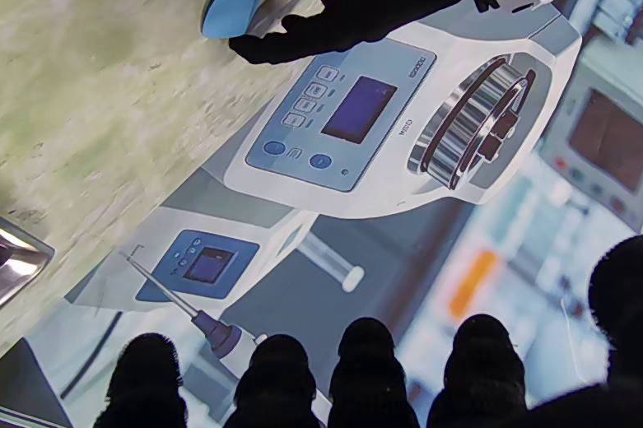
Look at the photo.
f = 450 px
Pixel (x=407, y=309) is 336 millimeters above the tabletop.
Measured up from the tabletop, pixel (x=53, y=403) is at 63 millimeters.
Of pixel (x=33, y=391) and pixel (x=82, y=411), pixel (x=82, y=411) is higher.
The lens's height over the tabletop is 139 millimeters.
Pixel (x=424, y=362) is 394 millimeters above the tabletop.
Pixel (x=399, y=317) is 332 millimeters above the tabletop.
